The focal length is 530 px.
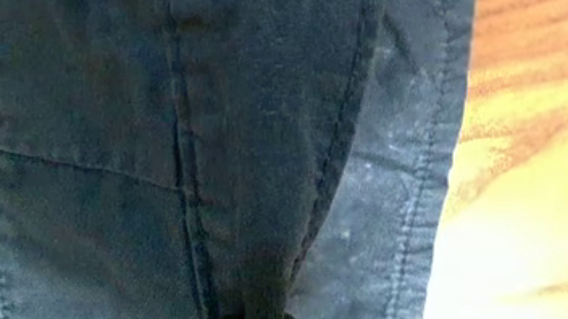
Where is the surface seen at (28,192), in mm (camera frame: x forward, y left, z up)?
(159, 80, -10)

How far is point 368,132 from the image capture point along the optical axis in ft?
0.536

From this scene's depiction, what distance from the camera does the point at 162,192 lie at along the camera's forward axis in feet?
0.518

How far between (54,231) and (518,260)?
0.533 ft

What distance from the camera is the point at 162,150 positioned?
0.515 feet

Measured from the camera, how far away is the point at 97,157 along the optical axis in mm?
158

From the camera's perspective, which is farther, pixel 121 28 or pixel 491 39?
pixel 491 39

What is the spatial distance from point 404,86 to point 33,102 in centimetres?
11.4

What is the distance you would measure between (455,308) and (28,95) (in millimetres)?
166

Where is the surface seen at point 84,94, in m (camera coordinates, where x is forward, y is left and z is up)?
(0.156, 0.061, 0.020)

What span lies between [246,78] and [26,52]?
0.067 meters

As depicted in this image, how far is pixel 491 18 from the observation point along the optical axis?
177 mm

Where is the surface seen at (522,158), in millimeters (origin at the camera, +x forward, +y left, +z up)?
(188, -83, 0)

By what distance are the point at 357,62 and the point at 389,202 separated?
0.152ft

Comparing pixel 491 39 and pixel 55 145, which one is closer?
pixel 55 145

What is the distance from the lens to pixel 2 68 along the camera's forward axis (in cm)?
15.3

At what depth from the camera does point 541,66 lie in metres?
0.182

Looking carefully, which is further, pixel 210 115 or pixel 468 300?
pixel 468 300

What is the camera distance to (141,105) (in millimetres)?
156

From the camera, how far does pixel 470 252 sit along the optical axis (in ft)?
0.635

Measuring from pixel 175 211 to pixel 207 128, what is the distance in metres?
0.027
